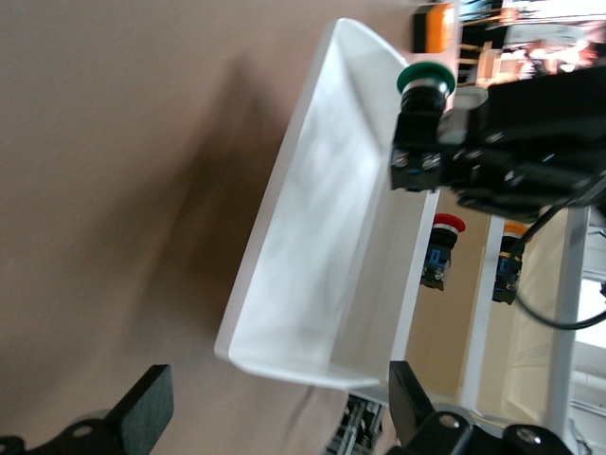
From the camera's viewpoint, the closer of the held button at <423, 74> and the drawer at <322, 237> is the held button.
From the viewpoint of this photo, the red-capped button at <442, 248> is 380 mm away.
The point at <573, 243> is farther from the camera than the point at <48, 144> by 131 mm.
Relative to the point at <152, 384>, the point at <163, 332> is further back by 158 mm.
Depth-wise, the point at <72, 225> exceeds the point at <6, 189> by 32 mm.
